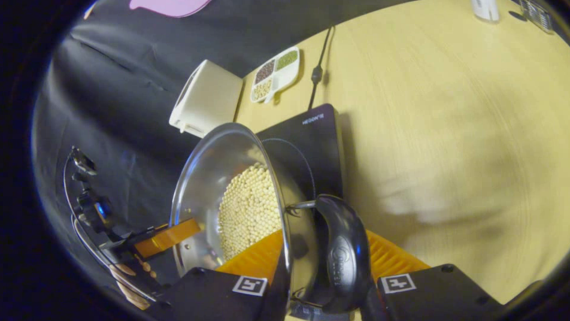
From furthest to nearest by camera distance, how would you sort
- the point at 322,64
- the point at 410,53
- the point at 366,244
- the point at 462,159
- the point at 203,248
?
the point at 322,64
the point at 203,248
the point at 410,53
the point at 462,159
the point at 366,244

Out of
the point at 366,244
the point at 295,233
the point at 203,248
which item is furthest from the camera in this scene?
the point at 203,248

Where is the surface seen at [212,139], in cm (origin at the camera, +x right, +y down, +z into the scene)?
(-10.4, -3.1, 25.9)

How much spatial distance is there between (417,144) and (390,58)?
0.608ft

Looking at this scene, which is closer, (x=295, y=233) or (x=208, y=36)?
(x=295, y=233)

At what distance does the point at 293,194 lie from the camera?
0.136m

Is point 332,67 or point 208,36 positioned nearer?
point 332,67

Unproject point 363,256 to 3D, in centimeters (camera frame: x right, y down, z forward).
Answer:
(3.5, 5.4, 7.7)

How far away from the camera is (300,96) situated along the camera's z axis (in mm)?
367

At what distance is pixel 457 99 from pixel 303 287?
0.294 meters

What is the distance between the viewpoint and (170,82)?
2.020 feet

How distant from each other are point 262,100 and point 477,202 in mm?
479

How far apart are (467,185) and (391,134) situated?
0.430 feet

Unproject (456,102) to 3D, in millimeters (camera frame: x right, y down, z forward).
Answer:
(221, -84, 164)

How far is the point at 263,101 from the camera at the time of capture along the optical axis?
0.450 m

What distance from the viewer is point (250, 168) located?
265 millimetres

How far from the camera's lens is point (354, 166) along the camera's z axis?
0.256 meters

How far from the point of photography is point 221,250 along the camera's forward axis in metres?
0.283

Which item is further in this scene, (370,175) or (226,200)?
(226,200)

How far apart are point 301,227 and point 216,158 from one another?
0.667ft

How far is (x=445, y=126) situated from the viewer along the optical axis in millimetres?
174

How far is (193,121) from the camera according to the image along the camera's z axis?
0.447 m

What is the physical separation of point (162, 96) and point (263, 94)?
59.7 centimetres
